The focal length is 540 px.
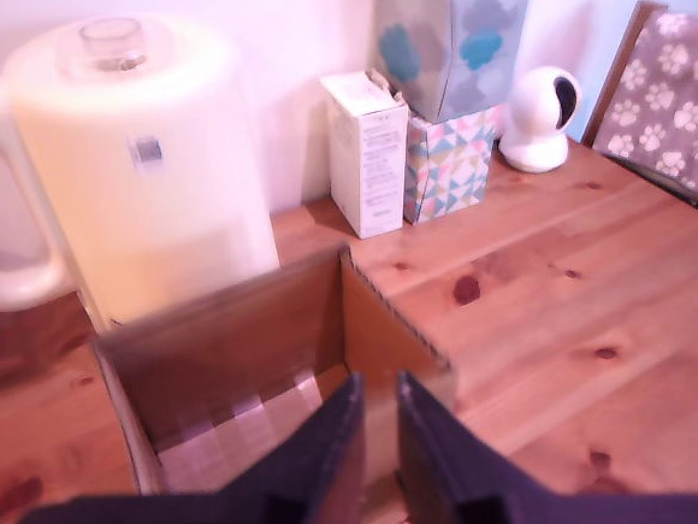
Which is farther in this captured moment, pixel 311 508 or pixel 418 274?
pixel 418 274

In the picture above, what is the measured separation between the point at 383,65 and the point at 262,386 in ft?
1.122

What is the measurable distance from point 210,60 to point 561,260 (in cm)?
39.5

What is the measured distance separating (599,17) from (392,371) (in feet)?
1.851

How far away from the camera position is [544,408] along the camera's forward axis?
1.401 ft

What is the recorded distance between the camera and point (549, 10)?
2.032 feet

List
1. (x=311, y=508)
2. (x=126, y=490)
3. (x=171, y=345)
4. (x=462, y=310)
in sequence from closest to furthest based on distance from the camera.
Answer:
(x=311, y=508)
(x=171, y=345)
(x=126, y=490)
(x=462, y=310)

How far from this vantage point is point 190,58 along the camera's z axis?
32.2 centimetres

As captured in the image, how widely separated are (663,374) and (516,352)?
0.386 feet

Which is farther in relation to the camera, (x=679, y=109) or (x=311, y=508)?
(x=679, y=109)

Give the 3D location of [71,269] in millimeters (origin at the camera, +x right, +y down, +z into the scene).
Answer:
(-197, 5, 392)

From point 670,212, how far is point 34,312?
2.229 ft

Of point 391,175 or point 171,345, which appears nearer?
point 171,345

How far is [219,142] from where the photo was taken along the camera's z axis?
0.342 meters

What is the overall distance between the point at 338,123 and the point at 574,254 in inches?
10.87

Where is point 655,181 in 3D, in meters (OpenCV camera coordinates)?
(0.372, -0.098, 0.659)

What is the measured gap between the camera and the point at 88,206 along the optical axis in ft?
1.105

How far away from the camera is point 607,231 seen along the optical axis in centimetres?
58.6

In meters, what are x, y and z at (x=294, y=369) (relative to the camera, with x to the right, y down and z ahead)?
(-0.041, 0.079, 0.401)

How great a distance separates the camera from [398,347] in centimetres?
30.8

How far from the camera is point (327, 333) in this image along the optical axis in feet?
1.279

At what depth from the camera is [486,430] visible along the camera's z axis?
415mm

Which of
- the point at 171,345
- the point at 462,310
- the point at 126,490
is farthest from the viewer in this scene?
the point at 462,310
